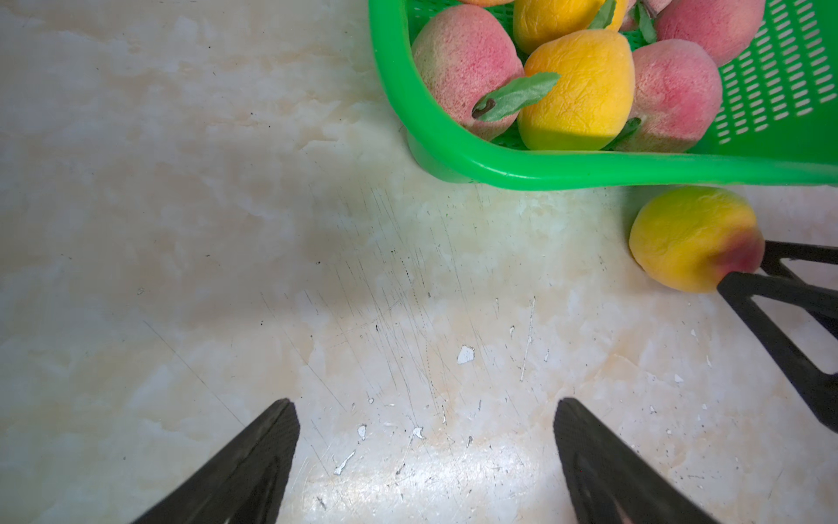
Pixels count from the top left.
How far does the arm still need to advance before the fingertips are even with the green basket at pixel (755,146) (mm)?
~213 mm.
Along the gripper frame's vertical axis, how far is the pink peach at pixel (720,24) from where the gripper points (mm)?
135 mm up.
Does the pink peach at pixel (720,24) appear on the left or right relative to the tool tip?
Right.
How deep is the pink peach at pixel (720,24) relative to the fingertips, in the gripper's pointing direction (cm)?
~22.4 cm.
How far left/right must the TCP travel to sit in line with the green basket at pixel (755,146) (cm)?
30.2 cm right.
